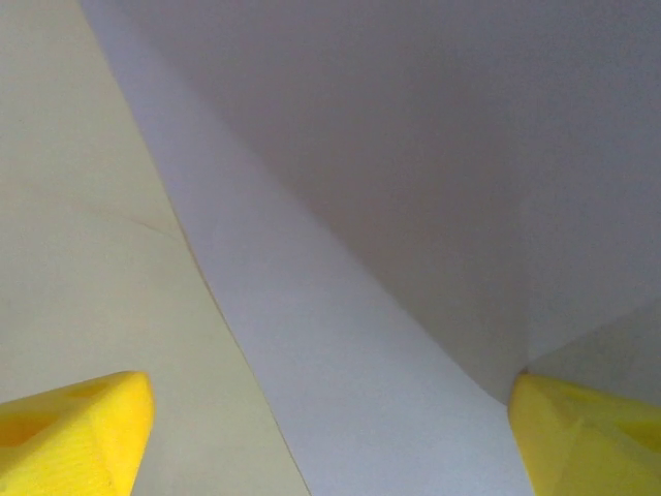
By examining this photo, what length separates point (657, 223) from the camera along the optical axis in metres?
0.070

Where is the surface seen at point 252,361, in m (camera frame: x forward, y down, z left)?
(0.119, 0.033, 0.022)

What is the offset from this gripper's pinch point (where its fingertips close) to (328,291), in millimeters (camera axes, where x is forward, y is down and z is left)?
(6, -23, 1)

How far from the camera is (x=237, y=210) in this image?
99mm

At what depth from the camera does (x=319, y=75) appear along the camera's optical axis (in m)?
0.080

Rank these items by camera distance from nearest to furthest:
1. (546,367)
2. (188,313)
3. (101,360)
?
1. (546,367)
2. (188,313)
3. (101,360)

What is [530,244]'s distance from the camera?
0.078 meters

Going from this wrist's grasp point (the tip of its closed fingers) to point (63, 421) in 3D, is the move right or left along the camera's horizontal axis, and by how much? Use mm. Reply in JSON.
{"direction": "left", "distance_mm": 46}

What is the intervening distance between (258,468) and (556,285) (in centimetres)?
11.3

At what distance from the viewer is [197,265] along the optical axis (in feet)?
0.365

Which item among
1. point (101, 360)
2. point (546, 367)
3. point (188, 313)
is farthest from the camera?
point (101, 360)

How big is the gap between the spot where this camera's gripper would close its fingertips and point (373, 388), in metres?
0.017

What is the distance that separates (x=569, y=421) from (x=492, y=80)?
0.062 m

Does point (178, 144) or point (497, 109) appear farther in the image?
point (178, 144)

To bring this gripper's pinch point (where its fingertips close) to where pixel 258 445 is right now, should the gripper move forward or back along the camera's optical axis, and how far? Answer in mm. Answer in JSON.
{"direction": "forward", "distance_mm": 39}

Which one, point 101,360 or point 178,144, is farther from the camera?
point 101,360

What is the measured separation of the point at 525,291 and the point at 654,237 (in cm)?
2.3

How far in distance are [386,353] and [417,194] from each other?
42 mm

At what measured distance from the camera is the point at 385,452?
0.374ft

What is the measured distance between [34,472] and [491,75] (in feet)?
0.313

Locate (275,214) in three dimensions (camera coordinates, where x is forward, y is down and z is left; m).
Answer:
(0.096, -0.008, 0.013)

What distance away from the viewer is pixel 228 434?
137mm

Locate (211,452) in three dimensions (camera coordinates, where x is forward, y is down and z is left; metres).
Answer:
(0.144, 0.073, 0.042)

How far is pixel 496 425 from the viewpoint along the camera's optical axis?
0.320 ft

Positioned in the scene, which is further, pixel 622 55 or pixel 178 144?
pixel 178 144

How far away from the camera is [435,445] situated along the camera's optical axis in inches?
4.21

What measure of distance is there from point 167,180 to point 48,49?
0.143ft
